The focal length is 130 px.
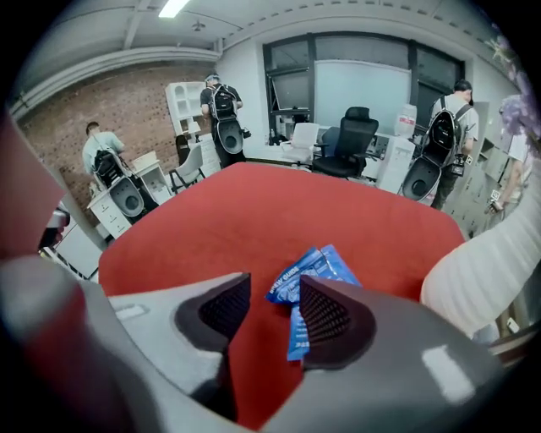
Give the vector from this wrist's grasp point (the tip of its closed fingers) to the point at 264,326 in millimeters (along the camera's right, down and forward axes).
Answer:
(-2, 71, 7)

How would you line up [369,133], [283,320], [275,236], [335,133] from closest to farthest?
[283,320], [275,236], [369,133], [335,133]

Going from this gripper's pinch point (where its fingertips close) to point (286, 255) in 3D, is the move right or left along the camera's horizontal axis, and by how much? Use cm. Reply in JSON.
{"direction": "right", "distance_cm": 2.7}

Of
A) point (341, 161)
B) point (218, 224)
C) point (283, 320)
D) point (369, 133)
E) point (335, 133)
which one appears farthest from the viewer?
point (335, 133)

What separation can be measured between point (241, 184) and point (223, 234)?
0.630 feet

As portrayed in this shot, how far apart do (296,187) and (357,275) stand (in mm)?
247

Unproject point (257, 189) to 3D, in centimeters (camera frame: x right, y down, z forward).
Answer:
(-4.1, -6.5, 33.8)

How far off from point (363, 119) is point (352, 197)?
1631mm

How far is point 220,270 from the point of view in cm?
17.0

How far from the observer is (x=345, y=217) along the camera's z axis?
229 millimetres

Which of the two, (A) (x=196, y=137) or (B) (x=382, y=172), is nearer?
(B) (x=382, y=172)

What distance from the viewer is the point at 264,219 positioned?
24.5 cm

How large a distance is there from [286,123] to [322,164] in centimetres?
173.5

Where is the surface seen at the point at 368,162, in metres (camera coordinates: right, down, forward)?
(1.669, -0.889, 1.831)

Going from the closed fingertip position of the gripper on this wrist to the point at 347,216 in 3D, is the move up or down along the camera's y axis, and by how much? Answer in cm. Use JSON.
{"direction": "up", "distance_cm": 4.7}

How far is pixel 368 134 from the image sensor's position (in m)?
1.15

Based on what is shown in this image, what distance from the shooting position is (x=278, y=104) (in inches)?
89.04

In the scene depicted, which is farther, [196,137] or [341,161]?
[196,137]

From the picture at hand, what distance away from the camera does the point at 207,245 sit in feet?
0.68

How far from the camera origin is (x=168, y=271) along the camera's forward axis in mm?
166

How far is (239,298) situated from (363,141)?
72.81 inches

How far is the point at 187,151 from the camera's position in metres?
1.87

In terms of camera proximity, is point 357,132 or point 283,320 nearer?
point 283,320

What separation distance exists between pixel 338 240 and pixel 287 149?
233.3 cm

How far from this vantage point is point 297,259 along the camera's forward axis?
0.573 ft

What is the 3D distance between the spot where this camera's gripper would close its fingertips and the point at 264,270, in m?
0.07

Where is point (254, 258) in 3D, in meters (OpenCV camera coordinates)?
(-0.028, 0.066, 0.183)
